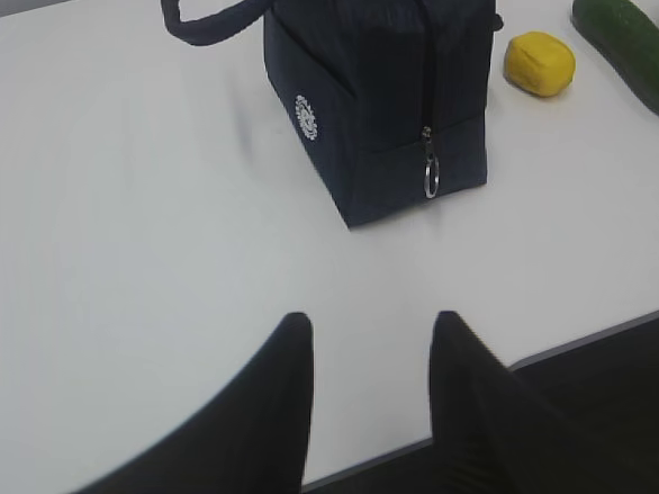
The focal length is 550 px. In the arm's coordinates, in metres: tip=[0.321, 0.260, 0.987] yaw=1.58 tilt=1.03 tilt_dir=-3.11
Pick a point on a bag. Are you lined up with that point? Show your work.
Bag: at (382, 79)
Spot straight below the gripper: below the image
Error right in the image ≈ 0.006 m
Error up in the image ≈ 0.234 m
Image right, in the arm's axes = (cos(yaw), sin(yaw)) = (cos(1.58), sin(1.58)) = (-0.009, 1.000)
Image up, in the arm's axes = (-sin(yaw), cos(yaw)) = (-1.000, -0.009)
Move = error right * image right + error up * image up = 0.006 * (-0.009, 1.000) + 0.234 * (-1.000, -0.009) = (-0.234, 0.004) m
New position = tip + move = (0.321, 0.260) + (-0.234, 0.004) = (0.087, 0.264) m
Length of the move = sqrt((-0.234)^2 + 0.004^2) = 0.234 m
Lined up (within 0.02 m)? 0.234 >= 0.02, so no
